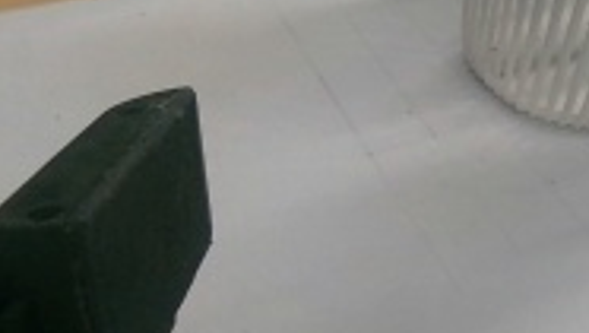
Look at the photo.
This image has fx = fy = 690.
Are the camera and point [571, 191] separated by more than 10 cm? Yep
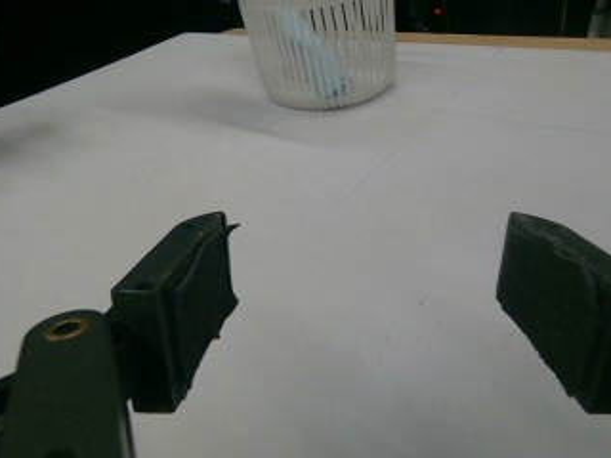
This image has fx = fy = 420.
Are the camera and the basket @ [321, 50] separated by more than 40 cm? Nope
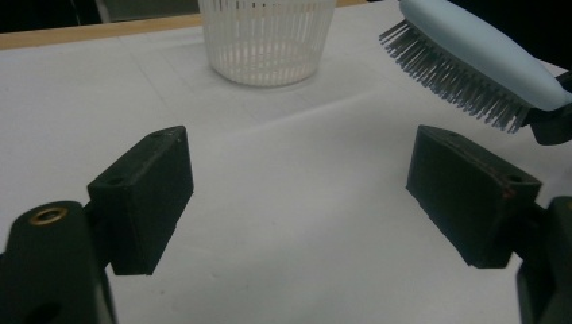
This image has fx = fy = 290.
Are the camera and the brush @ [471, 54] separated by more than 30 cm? Nope
